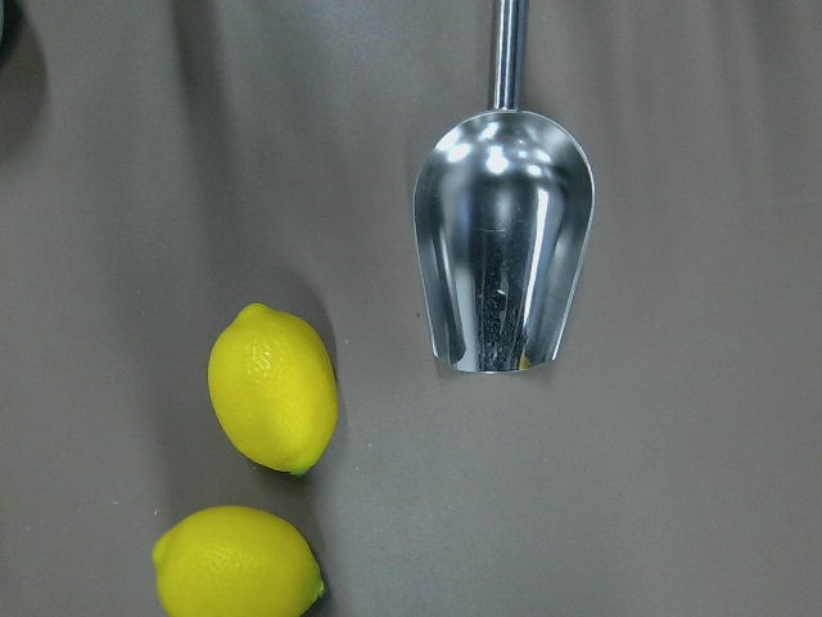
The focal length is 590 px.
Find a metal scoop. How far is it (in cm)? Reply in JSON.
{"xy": [505, 243], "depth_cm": 32.3}
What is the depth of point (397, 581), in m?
0.37
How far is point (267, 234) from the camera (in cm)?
35.4
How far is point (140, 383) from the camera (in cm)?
35.5
